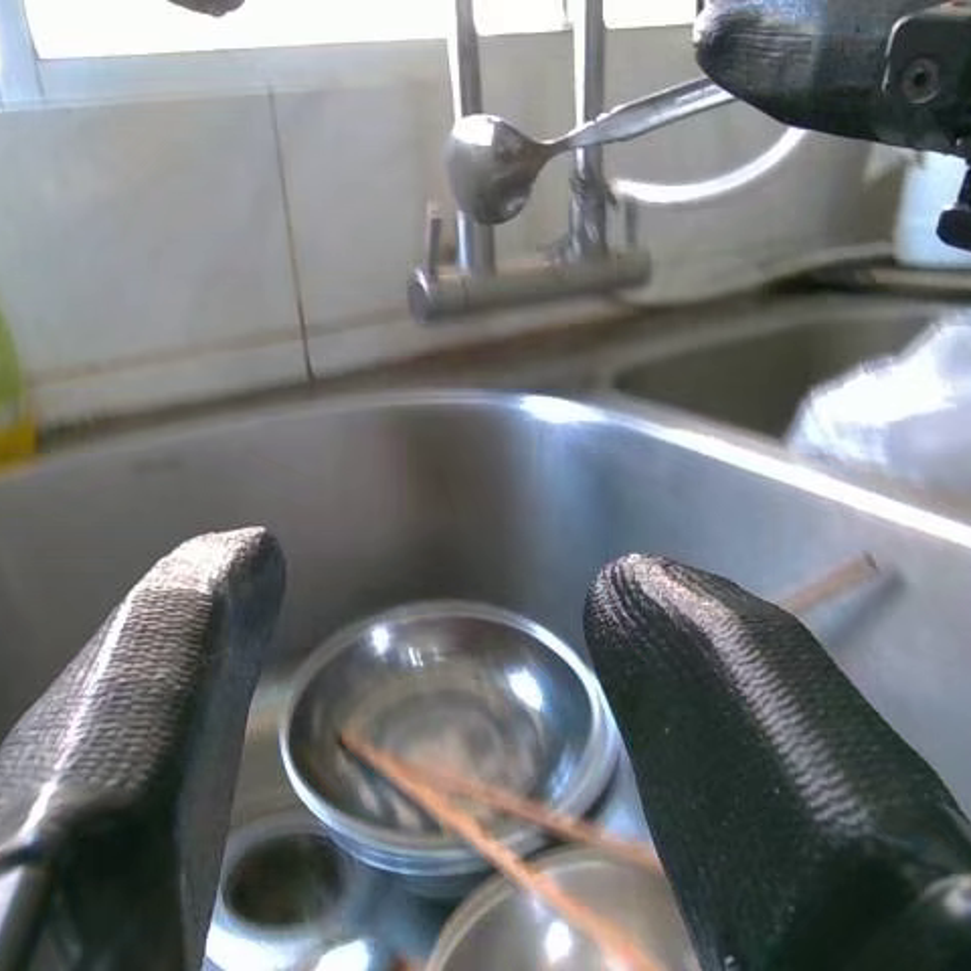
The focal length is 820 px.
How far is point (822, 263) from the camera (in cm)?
68.9
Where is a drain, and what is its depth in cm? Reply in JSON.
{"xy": [286, 880], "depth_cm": 43.7}
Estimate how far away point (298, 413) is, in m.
0.529
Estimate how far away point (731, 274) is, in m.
0.700
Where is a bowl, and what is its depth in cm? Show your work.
Pixel: (462, 686)
Endpoints: (318, 819), (569, 648)
Size in pixels = sqrt((569 - 318)^2 + (819 - 648)^2) = 304 px
Real size ≈ 16.4 cm
Depth = focal length * real size / size in pixels = 820 * 16.4 / 304 = 44.2 cm
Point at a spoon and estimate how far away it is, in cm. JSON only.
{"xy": [492, 160], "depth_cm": 43.6}
